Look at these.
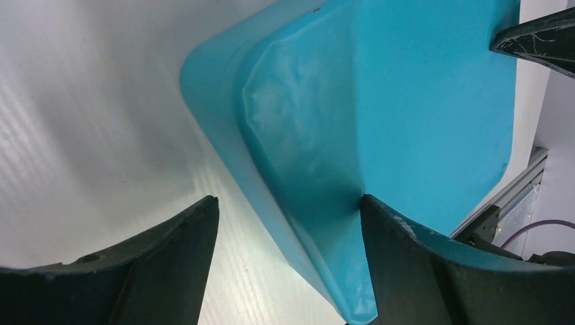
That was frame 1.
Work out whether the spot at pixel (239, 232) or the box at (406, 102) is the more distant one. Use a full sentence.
In this photo, of the spot at pixel (239, 232) and the box at (406, 102), the more distant one is the spot at pixel (239, 232).

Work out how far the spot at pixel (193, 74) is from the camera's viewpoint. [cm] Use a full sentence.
The spot at pixel (193, 74) is at a depth of 12.7 cm.

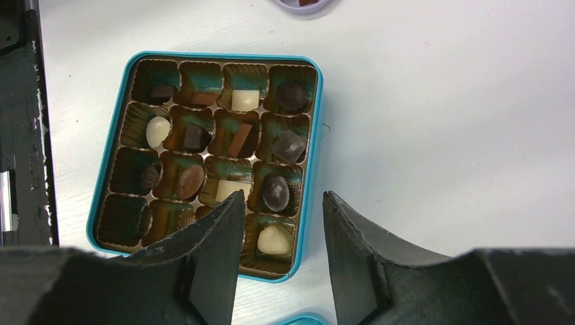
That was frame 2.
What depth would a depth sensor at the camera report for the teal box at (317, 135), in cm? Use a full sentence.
Looking through the camera, the teal box at (317, 135) is about 24.8 cm away.

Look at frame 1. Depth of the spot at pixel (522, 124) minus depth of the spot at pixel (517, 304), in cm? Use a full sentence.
Along the optical axis, the spot at pixel (522, 124) is offset behind the spot at pixel (517, 304) by 37.7 cm.

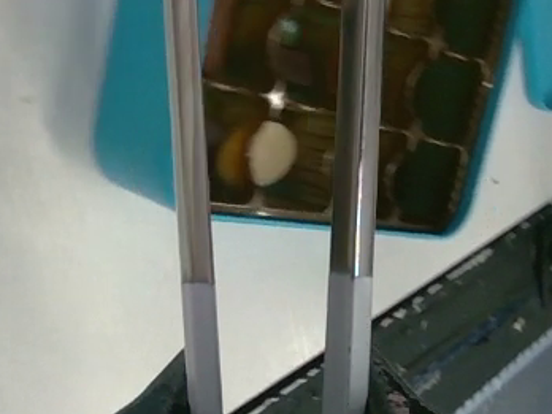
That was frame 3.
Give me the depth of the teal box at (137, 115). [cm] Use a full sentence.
The estimated depth of the teal box at (137, 115) from the camera is 25.3 cm.

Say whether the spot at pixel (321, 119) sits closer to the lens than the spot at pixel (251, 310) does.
Yes

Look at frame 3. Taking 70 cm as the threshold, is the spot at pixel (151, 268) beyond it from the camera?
No

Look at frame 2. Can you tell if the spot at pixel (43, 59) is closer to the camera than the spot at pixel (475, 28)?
No

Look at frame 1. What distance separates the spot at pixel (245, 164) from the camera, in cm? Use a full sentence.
The camera sees the spot at pixel (245, 164) at a depth of 12.2 cm.

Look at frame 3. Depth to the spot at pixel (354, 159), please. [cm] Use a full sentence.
The distance between the lens and the spot at pixel (354, 159) is 10.5 cm.

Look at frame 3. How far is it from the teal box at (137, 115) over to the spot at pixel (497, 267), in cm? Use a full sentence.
The vector from the teal box at (137, 115) to the spot at pixel (497, 267) has a length of 32.5 cm.

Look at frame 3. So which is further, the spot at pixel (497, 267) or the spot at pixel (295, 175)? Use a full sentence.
As for the spot at pixel (497, 267) and the spot at pixel (295, 175), the farther away is the spot at pixel (497, 267).

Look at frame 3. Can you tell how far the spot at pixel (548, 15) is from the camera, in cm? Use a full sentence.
Seen from the camera, the spot at pixel (548, 15) lies at a depth of 45.1 cm.

